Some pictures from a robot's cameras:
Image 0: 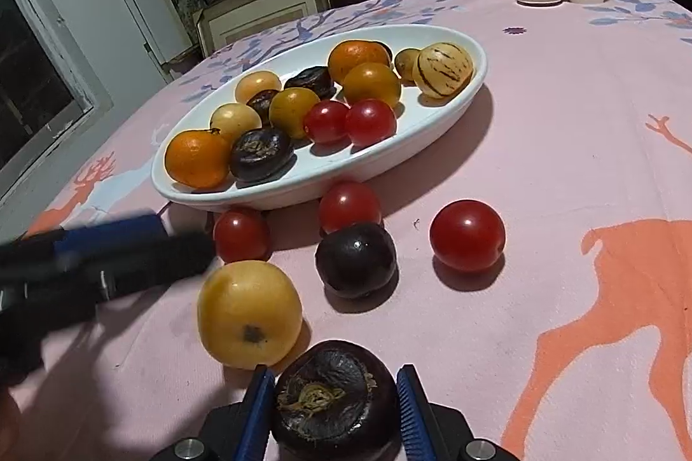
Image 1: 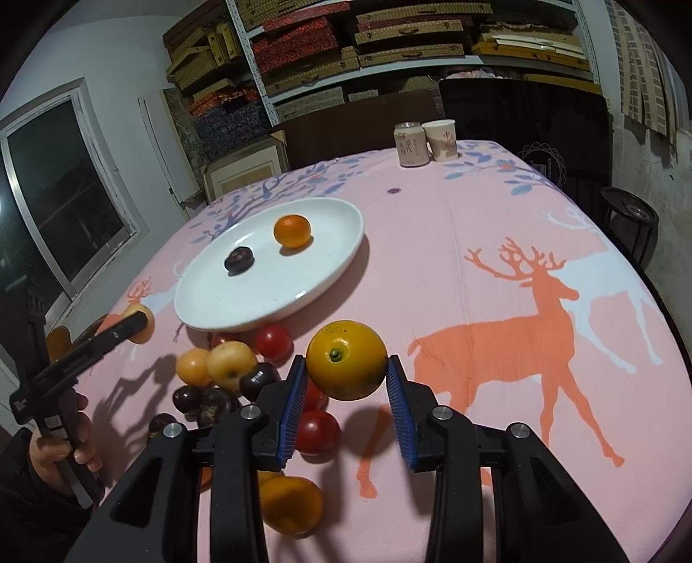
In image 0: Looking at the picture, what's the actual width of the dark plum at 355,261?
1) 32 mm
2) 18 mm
1)
